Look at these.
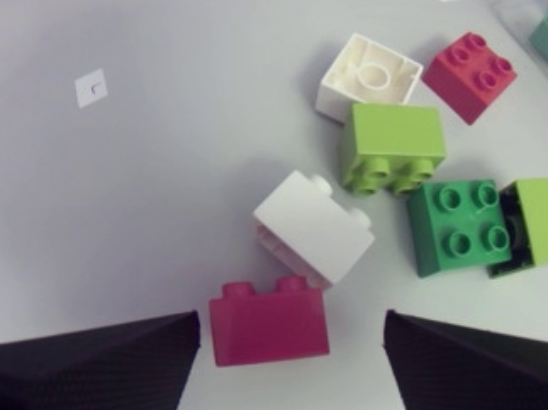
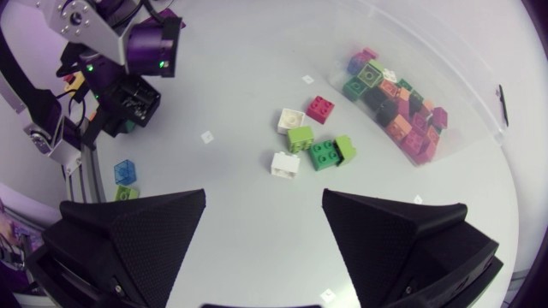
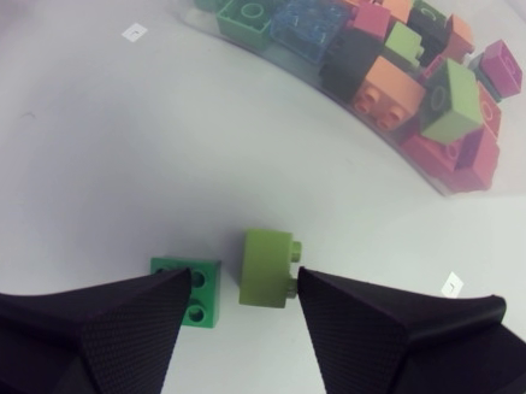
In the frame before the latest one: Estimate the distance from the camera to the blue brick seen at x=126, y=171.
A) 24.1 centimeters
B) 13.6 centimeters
A)

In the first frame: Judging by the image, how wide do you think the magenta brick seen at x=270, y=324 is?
1.9 centimeters

